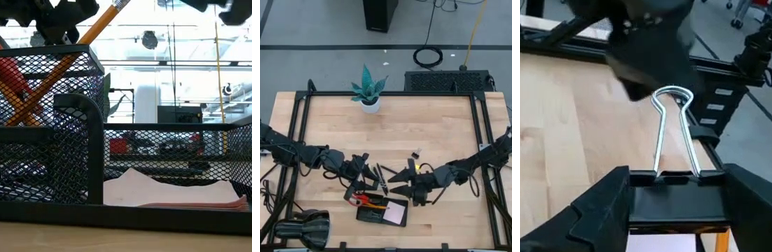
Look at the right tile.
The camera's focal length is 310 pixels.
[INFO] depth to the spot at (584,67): 558 millimetres
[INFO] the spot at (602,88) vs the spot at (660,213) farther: the spot at (602,88)
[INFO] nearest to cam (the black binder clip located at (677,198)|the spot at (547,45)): the black binder clip located at (677,198)
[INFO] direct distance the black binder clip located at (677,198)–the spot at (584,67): 493 millimetres
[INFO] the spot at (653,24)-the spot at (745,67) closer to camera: the spot at (653,24)
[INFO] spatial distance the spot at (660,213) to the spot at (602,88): 442 millimetres
